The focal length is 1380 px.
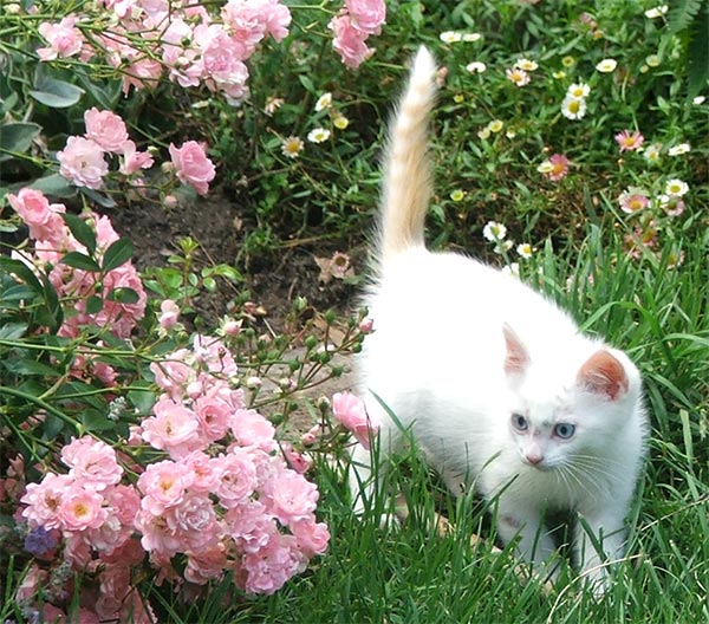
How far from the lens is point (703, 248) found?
4.21 meters

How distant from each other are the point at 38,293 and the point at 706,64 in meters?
1.93

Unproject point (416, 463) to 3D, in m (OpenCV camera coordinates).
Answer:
(0.15, 0.38, 3.42)

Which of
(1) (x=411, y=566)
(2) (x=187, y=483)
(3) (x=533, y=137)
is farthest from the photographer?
(3) (x=533, y=137)

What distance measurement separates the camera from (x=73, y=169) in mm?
2783

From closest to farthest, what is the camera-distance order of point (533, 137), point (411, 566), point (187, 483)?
point (187, 483) → point (411, 566) → point (533, 137)

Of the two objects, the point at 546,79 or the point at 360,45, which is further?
the point at 546,79

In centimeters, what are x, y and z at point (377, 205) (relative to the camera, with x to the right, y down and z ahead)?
(8, -37, 479)

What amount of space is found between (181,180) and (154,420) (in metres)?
0.61

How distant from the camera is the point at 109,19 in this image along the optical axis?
2889mm

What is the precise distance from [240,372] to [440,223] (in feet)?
4.75

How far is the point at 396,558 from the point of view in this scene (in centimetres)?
313

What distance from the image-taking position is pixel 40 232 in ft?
9.31

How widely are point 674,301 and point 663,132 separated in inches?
47.1

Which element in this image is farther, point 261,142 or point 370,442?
point 261,142

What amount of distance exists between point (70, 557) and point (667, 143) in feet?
9.34

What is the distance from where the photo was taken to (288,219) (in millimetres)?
5117

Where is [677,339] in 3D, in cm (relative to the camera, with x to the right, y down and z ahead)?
(88, 8, 378)

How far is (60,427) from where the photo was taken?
2736 millimetres

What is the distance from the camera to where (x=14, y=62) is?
3.18 meters

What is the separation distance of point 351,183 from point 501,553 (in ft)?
7.05

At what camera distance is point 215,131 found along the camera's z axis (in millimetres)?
5051
